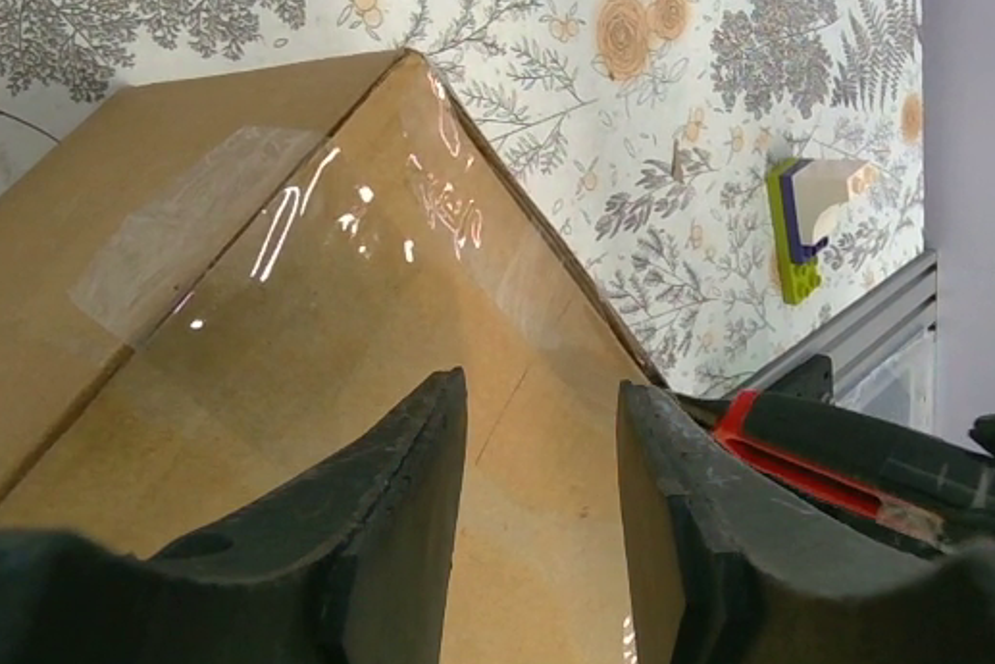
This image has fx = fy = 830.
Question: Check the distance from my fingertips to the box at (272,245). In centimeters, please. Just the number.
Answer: 5.5

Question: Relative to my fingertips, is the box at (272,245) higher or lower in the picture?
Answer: higher

